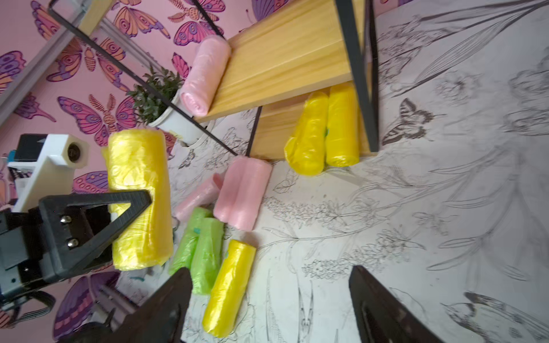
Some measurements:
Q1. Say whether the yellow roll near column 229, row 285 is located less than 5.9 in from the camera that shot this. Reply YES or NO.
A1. NO

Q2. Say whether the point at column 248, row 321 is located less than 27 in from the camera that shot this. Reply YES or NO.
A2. YES

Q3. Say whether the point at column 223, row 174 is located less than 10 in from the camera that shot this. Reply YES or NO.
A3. NO

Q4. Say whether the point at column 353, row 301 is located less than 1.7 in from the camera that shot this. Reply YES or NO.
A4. NO

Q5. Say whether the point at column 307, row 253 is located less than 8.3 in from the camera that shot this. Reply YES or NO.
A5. NO

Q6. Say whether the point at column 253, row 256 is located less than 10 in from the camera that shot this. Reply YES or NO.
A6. NO

